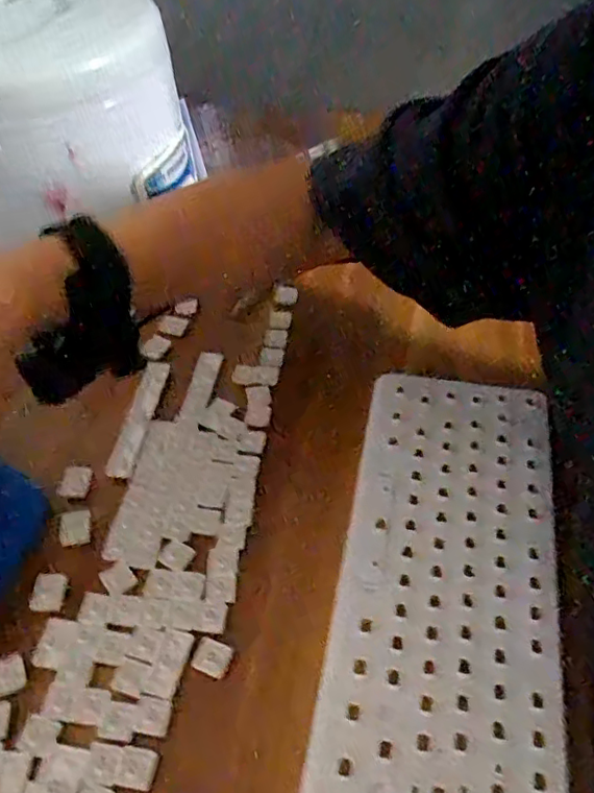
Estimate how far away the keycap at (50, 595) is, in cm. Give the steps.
Opposite edges: (48, 573), (48, 613)
Physical size ≈ 2.5 cm
Size in the image = 613 - 573 = 40 px
Focal length ≈ 610 px
Distance from the camera = focal length · physical size / size in the image = 610 · 2.5 / 40 = 38.1 cm
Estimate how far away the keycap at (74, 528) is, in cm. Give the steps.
Opposite edges: (75, 510), (74, 546)
Physical size ≈ 2.5 cm
Size in the image = √((75 - 74)² + (546 - 510)²) = 36 px
Distance from the camera = focal length · physical size / size in the image = 610 · 2.5 / 36 = 42.4 cm
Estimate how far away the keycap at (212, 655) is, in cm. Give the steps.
Opposite edges: (194, 651), (229, 666)
Physical size ≈ 2.2 cm
Size in the image = √((229 - 194)² + (666 - 651)²) = 38 px
Distance from the camera = focal length · physical size / size in the image = 610 · 2.2 / 38 = 35.3 cm
